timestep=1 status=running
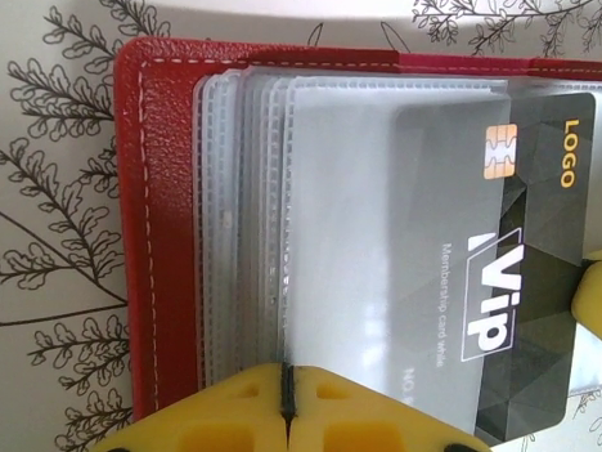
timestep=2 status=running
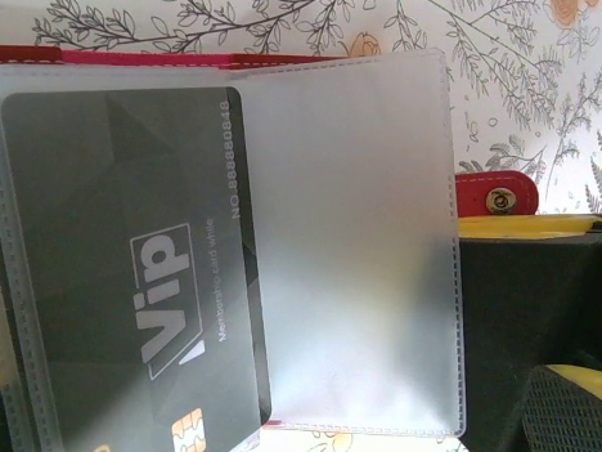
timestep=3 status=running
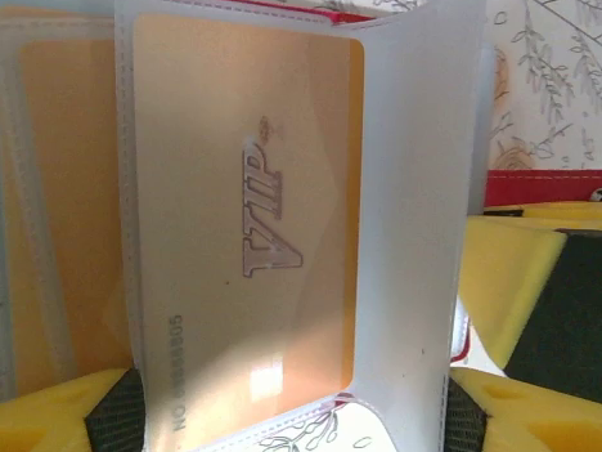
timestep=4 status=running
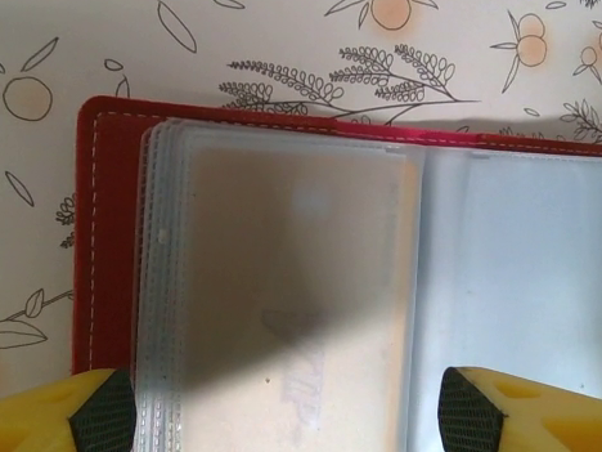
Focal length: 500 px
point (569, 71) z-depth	15.3 centimeters
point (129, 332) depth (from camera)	10.6 centimeters
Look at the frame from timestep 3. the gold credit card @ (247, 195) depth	9.6 centimeters
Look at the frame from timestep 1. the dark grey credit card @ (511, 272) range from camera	11.4 centimeters
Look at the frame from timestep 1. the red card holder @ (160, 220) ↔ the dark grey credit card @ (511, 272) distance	7.8 centimeters
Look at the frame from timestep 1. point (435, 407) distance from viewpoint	11.4 centimeters
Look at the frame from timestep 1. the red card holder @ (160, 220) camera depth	8.1 centimeters
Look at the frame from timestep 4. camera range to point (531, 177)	13.1 centimeters
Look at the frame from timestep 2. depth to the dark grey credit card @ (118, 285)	8.8 centimeters
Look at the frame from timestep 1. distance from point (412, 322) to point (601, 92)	6.8 centimeters
